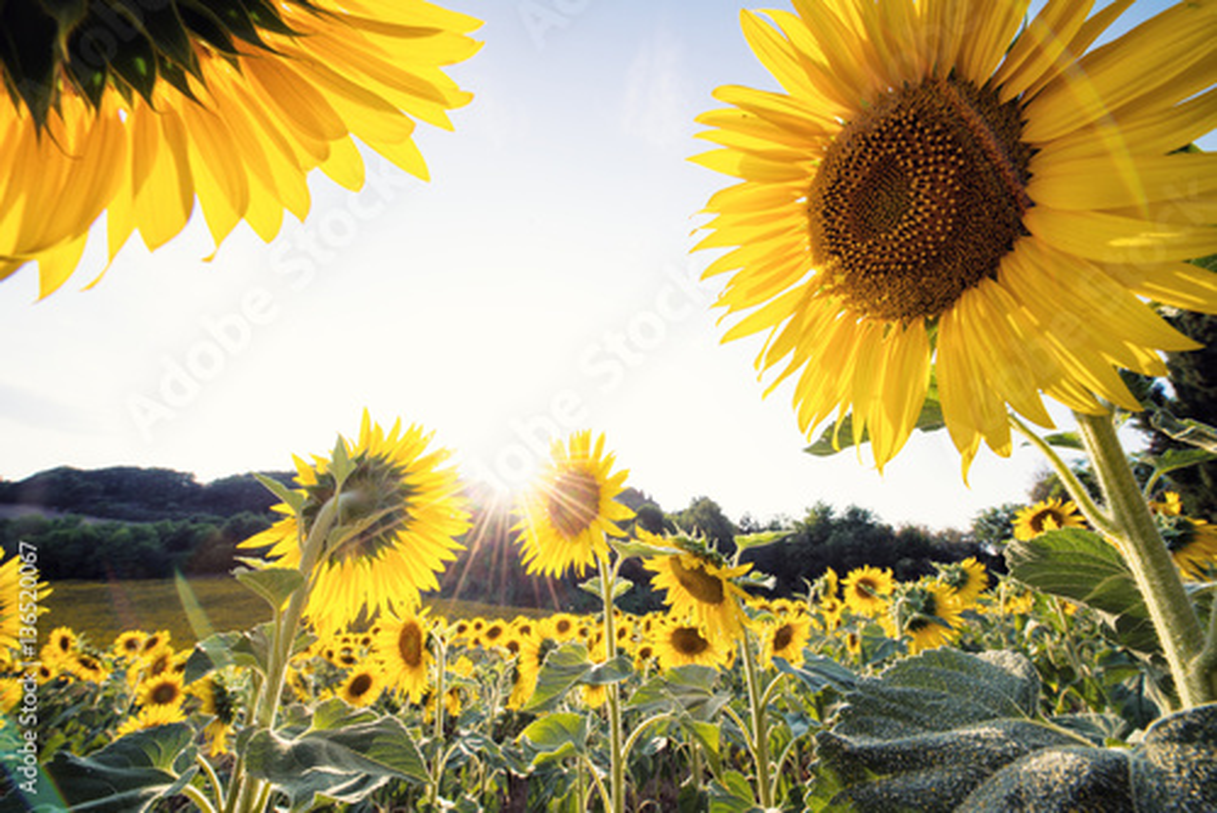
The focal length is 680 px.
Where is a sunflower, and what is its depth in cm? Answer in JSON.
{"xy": [378, 526], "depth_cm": 82.2}
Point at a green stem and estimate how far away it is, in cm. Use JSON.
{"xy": [1150, 561], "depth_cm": 36.1}
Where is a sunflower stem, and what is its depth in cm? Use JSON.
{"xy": [1069, 480], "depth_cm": 40.9}
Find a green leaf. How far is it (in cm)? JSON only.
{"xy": [1086, 580], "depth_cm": 44.3}
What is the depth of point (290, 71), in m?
0.324
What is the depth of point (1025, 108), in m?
0.397
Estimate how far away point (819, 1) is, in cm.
41.4
